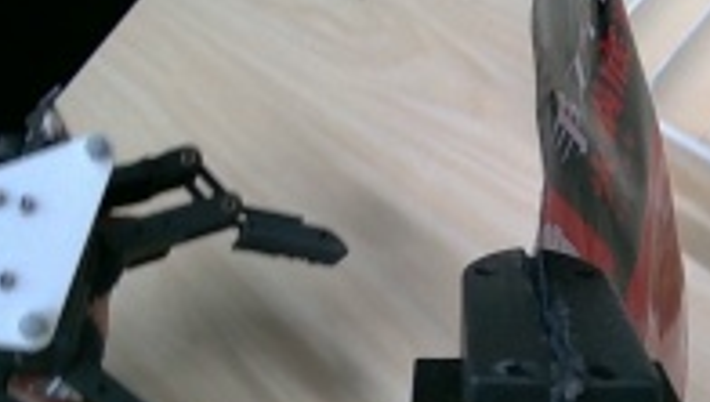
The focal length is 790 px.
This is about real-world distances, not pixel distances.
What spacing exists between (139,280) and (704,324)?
288 millimetres

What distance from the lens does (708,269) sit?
0.935 ft

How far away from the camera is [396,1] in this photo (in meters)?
0.421

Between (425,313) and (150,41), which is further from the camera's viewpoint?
(150,41)

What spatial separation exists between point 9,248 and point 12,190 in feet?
0.051

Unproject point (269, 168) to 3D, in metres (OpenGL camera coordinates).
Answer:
(-0.043, 0.016, -0.418)

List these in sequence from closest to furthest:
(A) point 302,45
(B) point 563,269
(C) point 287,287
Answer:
(B) point 563,269
(C) point 287,287
(A) point 302,45

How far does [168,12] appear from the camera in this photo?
510 millimetres

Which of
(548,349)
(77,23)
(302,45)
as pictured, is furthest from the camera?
(77,23)

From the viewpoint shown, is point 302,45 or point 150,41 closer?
point 302,45

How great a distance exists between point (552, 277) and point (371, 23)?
0.338 metres

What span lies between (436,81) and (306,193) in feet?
0.279

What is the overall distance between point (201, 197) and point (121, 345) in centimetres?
15.0

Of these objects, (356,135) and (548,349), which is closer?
(548,349)

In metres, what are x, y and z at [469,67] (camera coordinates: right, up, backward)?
(0.056, 0.064, -0.381)

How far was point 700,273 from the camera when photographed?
0.286 meters

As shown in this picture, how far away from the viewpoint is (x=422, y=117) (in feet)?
1.254

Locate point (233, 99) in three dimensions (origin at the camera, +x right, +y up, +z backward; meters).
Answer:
(-0.065, 0.055, -0.451)

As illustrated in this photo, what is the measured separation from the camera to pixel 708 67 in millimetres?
310

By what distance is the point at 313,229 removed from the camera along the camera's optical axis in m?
0.305

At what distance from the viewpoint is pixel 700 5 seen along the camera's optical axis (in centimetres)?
30.7

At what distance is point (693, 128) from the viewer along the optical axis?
0.311 meters

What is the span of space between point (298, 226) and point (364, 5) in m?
0.173
